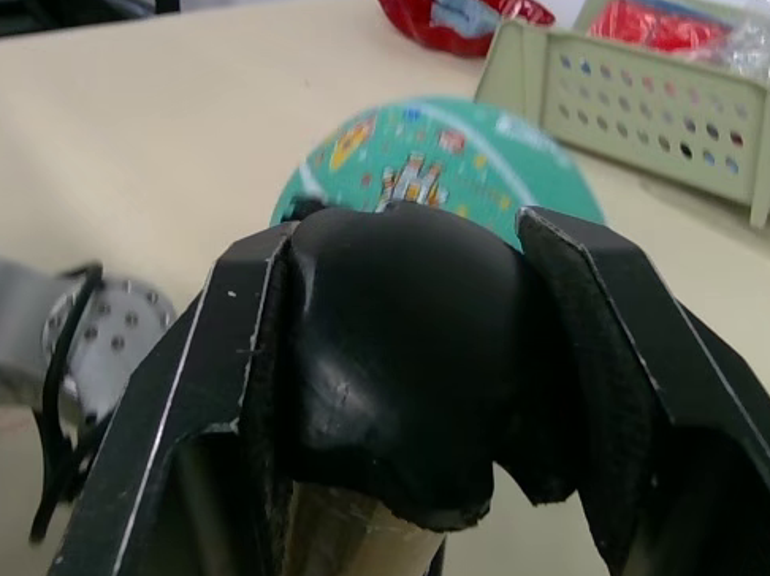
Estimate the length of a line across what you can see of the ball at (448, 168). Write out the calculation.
Physical size ≈ 13.0 cm
Endpoints: (310, 154), (587, 183)
Size in the image = √((587 - 310)² + (183 - 154)²) = 279 px
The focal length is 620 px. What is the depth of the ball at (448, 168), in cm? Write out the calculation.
Depth = focal length · physical size / size in the image = 620 · 13.0 / 279 = 28.9 cm
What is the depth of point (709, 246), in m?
0.486
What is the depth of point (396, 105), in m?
0.306
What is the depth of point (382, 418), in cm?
6.4
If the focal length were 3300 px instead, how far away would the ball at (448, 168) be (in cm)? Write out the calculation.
Depth = focal length · physical size / size in the image = 3300 · 13.0 / 279 = 153.8 cm
